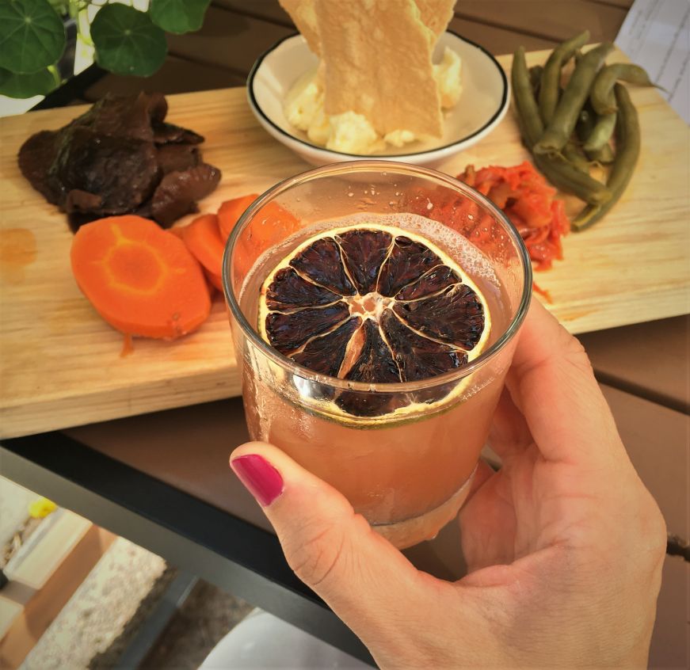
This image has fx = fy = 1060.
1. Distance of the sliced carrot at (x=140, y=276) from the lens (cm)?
It's 38.7 cm away.
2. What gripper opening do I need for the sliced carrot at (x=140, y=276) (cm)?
Around 3.9 cm, I'd say.
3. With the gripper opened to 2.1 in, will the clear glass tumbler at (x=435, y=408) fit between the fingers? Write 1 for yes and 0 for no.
0
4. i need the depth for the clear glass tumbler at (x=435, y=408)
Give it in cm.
It's 27.6 cm away.
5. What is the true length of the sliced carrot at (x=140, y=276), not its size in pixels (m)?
My estimate is 0.056 m.
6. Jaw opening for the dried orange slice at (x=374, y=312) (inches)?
It measures about 2.5 in.
